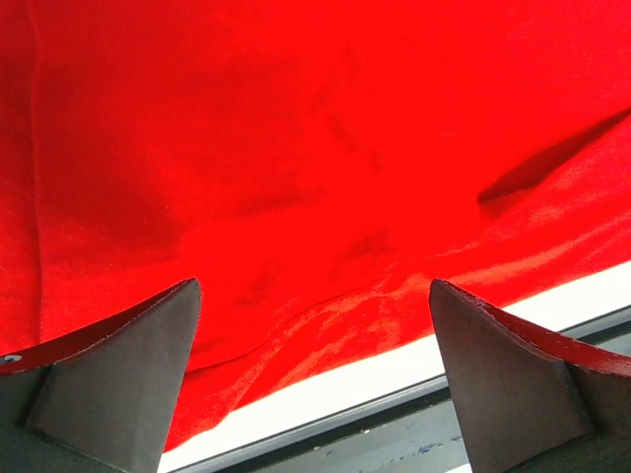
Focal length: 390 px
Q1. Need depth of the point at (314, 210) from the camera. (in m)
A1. 0.168 meters.

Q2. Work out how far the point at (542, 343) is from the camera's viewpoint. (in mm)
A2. 83 millimeters.

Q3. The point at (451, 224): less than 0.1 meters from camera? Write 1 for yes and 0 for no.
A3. 0

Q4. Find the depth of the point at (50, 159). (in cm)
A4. 13.0 centimeters.

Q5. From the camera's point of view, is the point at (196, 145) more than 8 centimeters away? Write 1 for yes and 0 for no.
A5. 1

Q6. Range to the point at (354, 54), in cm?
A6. 13.4 centimeters.

